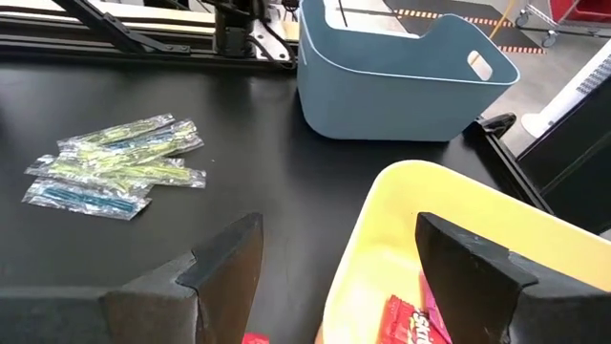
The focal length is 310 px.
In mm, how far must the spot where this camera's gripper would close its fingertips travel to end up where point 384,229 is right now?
201

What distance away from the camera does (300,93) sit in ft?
1.452

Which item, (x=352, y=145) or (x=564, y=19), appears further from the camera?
(x=564, y=19)

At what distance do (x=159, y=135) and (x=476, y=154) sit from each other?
0.443 metres

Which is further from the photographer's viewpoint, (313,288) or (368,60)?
(368,60)

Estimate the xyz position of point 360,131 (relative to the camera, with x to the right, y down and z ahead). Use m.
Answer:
(0.066, -0.056, 0.408)

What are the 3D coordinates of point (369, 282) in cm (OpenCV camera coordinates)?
(5.7, 10.4, 29.9)

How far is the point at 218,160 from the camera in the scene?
36.4 centimetres

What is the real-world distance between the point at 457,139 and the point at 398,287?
0.283 metres

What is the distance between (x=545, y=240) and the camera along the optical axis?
0.252 meters

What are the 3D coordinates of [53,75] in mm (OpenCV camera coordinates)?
(-340, -131, 407)

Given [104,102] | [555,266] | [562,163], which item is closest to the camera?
[555,266]

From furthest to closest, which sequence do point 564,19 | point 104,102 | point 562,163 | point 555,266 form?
point 564,19, point 562,163, point 104,102, point 555,266

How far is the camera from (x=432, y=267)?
9.3cm

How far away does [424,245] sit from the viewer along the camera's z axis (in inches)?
3.88

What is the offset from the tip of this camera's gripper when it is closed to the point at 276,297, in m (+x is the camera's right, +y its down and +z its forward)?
(-0.041, 0.092, 0.167)

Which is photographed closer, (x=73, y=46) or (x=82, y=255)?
(x=82, y=255)

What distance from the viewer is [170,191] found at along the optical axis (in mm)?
326

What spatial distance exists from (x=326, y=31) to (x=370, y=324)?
0.395 metres

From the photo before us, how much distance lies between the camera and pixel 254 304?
269 millimetres

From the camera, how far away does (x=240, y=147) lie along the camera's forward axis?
1.257 feet

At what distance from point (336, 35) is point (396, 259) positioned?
1.113 ft

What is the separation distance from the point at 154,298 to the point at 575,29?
452.9 centimetres

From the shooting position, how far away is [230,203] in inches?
13.00

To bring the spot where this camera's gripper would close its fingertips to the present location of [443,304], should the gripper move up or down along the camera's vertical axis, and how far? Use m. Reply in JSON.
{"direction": "down", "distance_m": 0.019}

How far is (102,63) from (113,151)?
7.24 inches

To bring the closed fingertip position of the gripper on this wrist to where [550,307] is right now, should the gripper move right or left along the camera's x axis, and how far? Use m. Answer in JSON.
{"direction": "right", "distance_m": 0.031}
